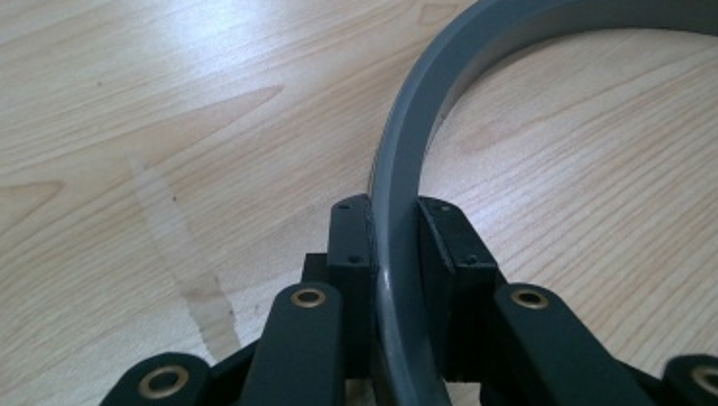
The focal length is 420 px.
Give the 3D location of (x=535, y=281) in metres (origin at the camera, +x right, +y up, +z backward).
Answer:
(0.048, -0.022, -0.115)

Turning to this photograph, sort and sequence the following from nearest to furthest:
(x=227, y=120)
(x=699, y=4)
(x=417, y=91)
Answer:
(x=417, y=91) < (x=227, y=120) < (x=699, y=4)

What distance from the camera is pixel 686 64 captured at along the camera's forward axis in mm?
165

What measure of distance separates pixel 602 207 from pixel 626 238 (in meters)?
0.011

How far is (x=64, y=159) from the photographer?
4.85 inches

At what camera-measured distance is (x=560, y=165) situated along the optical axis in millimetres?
136

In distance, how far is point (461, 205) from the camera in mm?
126

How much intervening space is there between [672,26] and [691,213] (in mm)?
92

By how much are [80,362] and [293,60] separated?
0.112 metres

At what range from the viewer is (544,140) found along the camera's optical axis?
0.141 metres

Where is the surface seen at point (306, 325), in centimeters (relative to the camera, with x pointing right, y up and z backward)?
(-0.8, -1.9, -6.4)

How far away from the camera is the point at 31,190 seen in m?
0.117

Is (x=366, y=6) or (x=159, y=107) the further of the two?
(x=366, y=6)

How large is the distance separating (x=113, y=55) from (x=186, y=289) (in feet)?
0.306

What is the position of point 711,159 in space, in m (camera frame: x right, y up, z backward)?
(0.119, 0.015, -0.142)

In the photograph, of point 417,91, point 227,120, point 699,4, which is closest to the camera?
point 417,91

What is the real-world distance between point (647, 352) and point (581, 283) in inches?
0.89

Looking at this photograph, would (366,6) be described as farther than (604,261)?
Yes

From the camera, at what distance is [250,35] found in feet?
0.511

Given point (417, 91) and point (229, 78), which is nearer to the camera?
point (417, 91)

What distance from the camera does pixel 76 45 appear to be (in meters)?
0.147

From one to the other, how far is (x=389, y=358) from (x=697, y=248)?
0.106m

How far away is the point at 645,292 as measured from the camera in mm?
116
